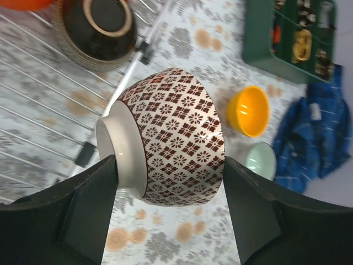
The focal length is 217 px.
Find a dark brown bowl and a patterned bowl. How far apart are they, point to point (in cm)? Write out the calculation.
Dark brown bowl: pixel (99, 24), depth ≈ 24.2 cm
Patterned bowl: pixel (176, 132), depth ≈ 12.3 cm
Gap in the image plane ≈ 14.8 cm
Depth gap = 24.2 - 12.3 = 11.9 cm
Straight-line distance = sqrt(gap in the image plane^2 + depth gap^2) = sqrt(14.8^2 + 11.9^2) = 19.0 cm
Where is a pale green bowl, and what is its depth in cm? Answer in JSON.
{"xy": [260, 160], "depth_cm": 53.0}
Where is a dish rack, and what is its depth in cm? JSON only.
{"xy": [38, 110], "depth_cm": 30.3}
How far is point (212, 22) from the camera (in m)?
0.470
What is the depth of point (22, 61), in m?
0.289
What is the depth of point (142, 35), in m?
0.385
